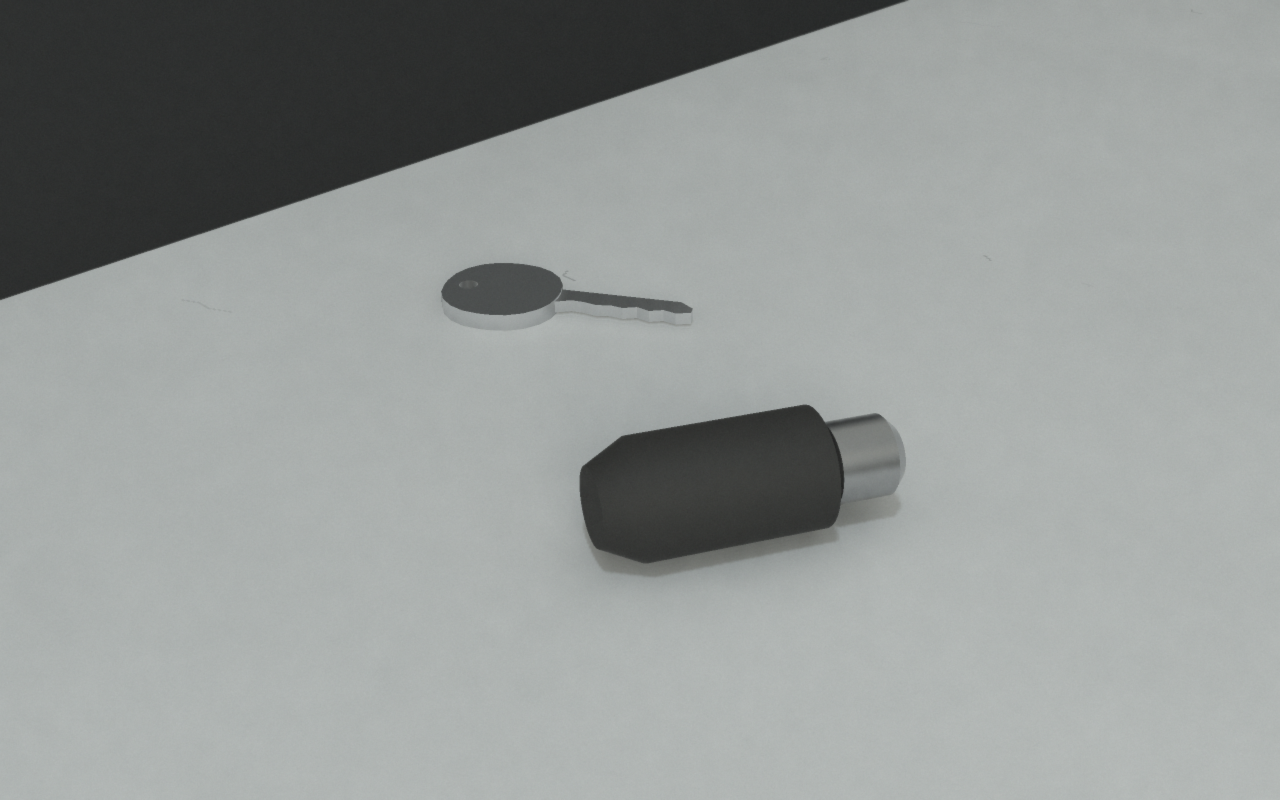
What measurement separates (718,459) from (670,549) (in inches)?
0.62

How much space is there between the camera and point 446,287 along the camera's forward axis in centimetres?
32.1

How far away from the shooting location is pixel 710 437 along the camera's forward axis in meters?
0.23

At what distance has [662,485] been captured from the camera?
0.23 meters

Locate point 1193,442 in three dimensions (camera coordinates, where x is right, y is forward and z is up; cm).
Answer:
(10.0, 27.3, -0.8)

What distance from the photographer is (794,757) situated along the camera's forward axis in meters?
0.20

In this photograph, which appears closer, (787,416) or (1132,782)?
(1132,782)

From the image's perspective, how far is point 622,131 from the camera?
413 mm

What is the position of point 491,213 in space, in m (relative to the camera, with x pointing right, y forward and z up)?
(-0.036, 0.364, 0.045)

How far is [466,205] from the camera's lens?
36.8 centimetres

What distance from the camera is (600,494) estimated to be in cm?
23.1

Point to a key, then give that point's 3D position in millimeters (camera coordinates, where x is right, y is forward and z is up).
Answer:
(538, 299), at (-21, 316, 21)

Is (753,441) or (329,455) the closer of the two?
(753,441)

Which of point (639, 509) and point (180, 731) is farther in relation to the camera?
point (639, 509)

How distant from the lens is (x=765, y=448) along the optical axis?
0.23 meters

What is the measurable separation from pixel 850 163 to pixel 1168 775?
22.2cm

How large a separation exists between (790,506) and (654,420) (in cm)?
5.0
